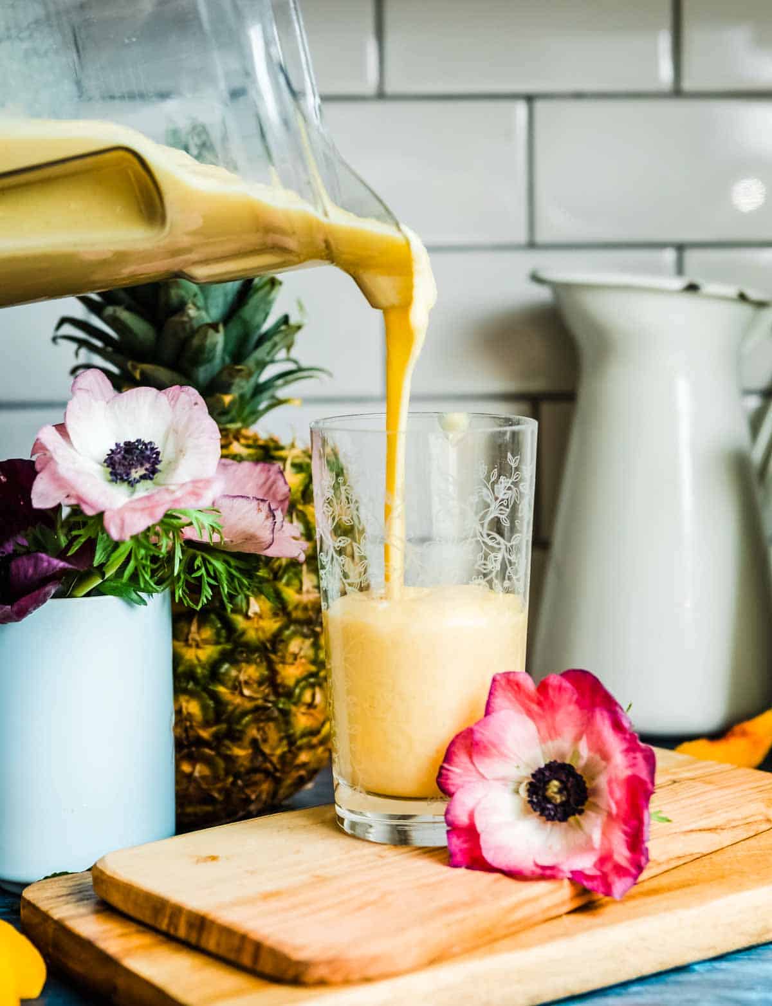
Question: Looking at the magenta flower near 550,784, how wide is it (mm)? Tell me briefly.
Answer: It measures about 68 mm.

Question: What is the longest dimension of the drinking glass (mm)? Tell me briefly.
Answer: Maybe 131 mm.

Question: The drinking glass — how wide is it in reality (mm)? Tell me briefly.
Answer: Approximately 63 mm.

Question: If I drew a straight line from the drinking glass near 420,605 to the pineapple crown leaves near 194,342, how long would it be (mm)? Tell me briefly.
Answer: About 143 mm apart.

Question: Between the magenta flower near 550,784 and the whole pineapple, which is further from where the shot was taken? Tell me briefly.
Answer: The more distant is the whole pineapple.

